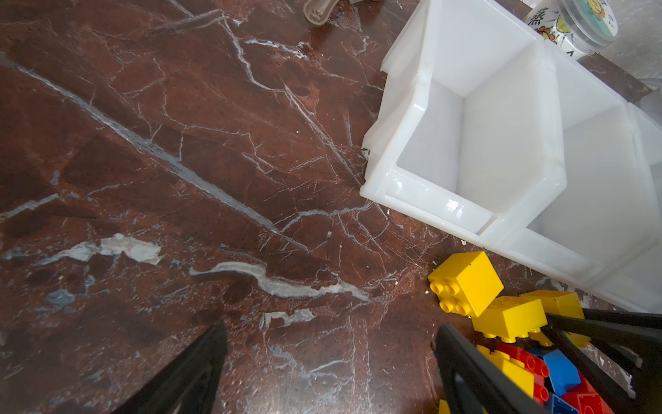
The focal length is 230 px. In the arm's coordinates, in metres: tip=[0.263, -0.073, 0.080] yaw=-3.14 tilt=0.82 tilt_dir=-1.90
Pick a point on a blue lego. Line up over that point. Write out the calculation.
Blue lego: at (564, 375)
Going straight down, the gripper lands at: (291, 316)
Gap right in the picture ≈ 0.247 m
Gap up in the picture ≈ -0.056 m
Picture right, in the arm's axes = (cos(yaw), sin(yaw)) = (cos(-3.14), sin(-3.14)) = (-1.000, -0.002)
Picture up, in the arm's axes = (-sin(yaw), cos(yaw)) = (0.002, -1.000)
Move = gap right × picture right + gap up × picture up = 0.247 × (-1.000, -0.002) + (-0.056) × (0.002, -1.000) = (-0.247, 0.056) m
New position = tip + move = (0.263, -0.073) + (-0.247, 0.056) = (0.016, -0.017) m
Distance to move = √((-0.247)² + 0.056²) = 0.253 m
Already lined up (within 0.02 m)? 0.253 ≥ 0.02, so no
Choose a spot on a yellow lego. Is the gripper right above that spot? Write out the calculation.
Yellow lego: at (465, 282)
Going straight down, the gripper lands at: (291, 316)
Gap right in the picture ≈ 0.126 m
Gap up in the picture ≈ 0.020 m
Picture right, in the arm's axes = (cos(yaw), sin(yaw)) = (cos(-3.14), sin(-3.14)) = (-1.000, -0.002)
Picture up, in the arm's axes = (-sin(yaw), cos(yaw)) = (0.002, -1.000)
Move = gap right × picture right + gap up × picture up = 0.126 × (-1.000, -0.002) + 0.020 × (0.002, -1.000) = (-0.126, -0.020) m
New position = tip + move = (0.263, -0.073) + (-0.126, -0.020) = (0.137, -0.093) m
Distance to move = √((-0.126)² + (-0.020)²) = 0.128 m
Lined up (within 0.02 m)? 0.128 ≥ 0.02, so no
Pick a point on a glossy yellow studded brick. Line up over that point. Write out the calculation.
Glossy yellow studded brick: at (513, 316)
Going straight down, the gripper lands at: (291, 316)
Gap right in the picture ≈ 0.173 m
Gap up in the picture ≈ -0.005 m
Picture right, in the arm's axes = (cos(yaw), sin(yaw)) = (cos(-3.14), sin(-3.14)) = (-1.000, -0.002)
Picture up, in the arm's axes = (-sin(yaw), cos(yaw)) = (0.002, -1.000)
Move = gap right × picture right + gap up × picture up = 0.173 × (-1.000, -0.002) + (-0.005) × (0.002, -1.000) = (-0.173, 0.005) m
New position = tip + move = (0.263, -0.073) + (-0.173, 0.005) = (0.090, -0.068) m
Distance to move = √((-0.173)² + 0.005²) = 0.173 m
Already lined up (within 0.02 m)? 0.173 ≥ 0.02, so no
